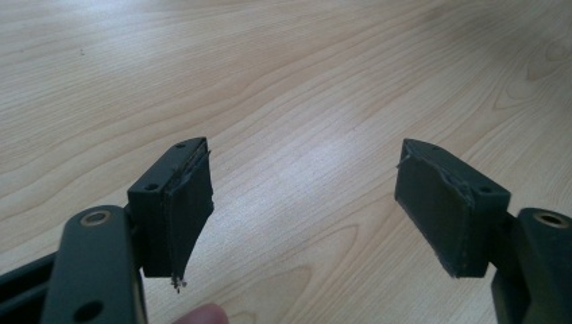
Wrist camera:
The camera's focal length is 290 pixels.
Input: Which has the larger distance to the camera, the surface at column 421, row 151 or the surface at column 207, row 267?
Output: surface at column 207, row 267
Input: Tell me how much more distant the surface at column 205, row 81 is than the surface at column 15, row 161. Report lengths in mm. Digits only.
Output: 52
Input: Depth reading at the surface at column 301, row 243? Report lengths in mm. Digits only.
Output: 164
